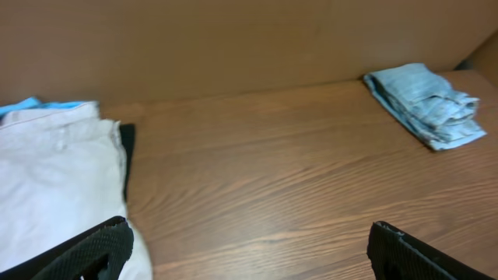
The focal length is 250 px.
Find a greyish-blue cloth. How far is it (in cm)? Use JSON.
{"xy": [434, 109], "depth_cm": 66.6}
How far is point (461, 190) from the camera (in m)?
0.576
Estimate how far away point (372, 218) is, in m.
0.509
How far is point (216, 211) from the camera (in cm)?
47.8
